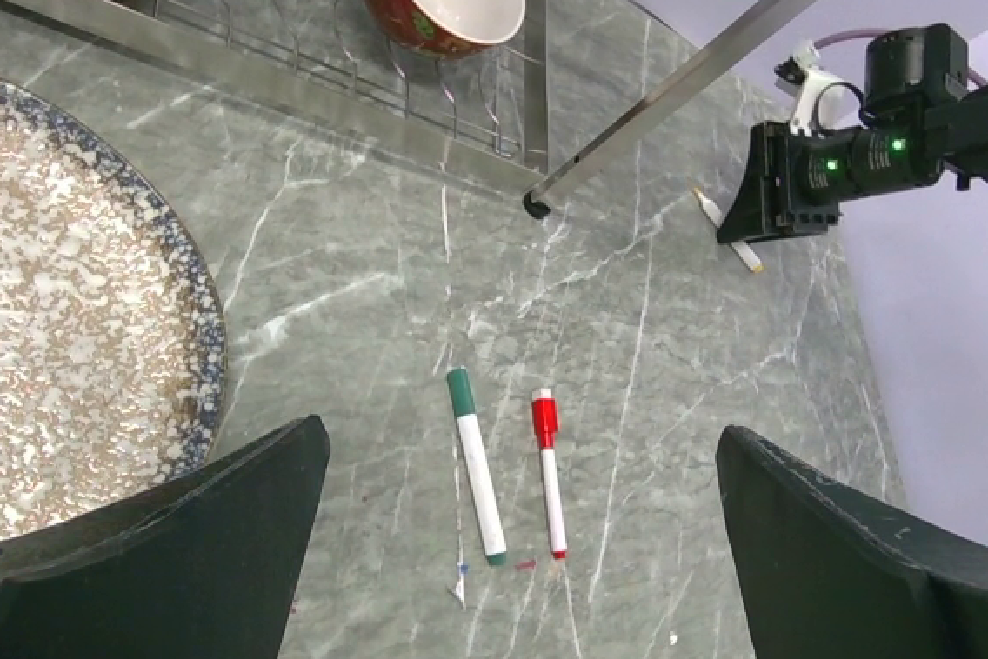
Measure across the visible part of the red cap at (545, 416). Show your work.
Actual size ≈ 3.9 cm
Opposite edges: (545, 390), (545, 447)
Apparent size = 447 - 390 = 57 px
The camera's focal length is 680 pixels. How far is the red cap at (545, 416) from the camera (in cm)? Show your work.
Depth = focal length × actual size / apparent size = 680 × 3.9 / 57 = 46.5 cm
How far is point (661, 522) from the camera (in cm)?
51.6
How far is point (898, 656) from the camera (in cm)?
7.3
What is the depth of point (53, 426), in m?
0.290
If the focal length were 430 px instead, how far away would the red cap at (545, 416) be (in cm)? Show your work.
Depth = focal length × actual size / apparent size = 430 × 3.9 / 57 = 29.4 cm
